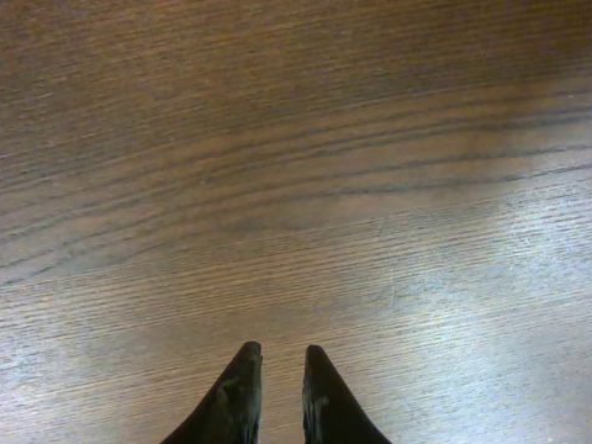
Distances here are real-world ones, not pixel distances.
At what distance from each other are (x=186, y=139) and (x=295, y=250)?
60 mm

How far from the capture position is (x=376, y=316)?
183 mm

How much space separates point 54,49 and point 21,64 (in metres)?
0.012

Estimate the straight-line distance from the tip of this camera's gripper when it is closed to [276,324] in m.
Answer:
0.083

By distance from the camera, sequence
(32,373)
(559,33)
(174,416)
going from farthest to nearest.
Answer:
1. (174,416)
2. (32,373)
3. (559,33)

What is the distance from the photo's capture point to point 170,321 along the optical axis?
0.168m

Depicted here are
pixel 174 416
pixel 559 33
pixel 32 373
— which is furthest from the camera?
pixel 174 416

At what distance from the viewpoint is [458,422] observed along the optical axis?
8.77 inches

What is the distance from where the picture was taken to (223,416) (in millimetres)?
62

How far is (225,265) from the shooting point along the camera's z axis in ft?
0.528

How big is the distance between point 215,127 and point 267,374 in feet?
0.381

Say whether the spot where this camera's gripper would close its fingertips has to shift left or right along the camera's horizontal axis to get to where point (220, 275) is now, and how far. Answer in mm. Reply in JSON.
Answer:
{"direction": "left", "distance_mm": 29}

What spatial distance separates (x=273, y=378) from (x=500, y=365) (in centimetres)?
11.9

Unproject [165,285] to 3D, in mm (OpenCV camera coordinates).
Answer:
(-52, 26, 161)

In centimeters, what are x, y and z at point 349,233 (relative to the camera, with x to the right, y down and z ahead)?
(2.2, 0.5, 16.4)

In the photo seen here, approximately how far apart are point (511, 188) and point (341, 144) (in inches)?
3.00

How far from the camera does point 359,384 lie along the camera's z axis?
0.654ft

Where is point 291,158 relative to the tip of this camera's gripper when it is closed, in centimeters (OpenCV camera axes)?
(0.1, -5.7, 5.2)

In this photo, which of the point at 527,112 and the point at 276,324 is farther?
the point at 276,324

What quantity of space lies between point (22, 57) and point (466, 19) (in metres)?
0.145

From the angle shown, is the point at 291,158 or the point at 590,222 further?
the point at 590,222

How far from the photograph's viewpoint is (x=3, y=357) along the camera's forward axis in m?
0.163

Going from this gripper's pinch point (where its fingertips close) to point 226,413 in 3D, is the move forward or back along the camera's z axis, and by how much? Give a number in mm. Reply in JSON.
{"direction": "back", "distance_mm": 33}

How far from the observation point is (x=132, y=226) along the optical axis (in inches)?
5.85

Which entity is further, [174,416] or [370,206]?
[174,416]

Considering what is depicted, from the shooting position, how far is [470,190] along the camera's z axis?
16.4cm

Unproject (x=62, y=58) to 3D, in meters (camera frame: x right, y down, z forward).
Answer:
(-0.073, -0.051, 0.123)
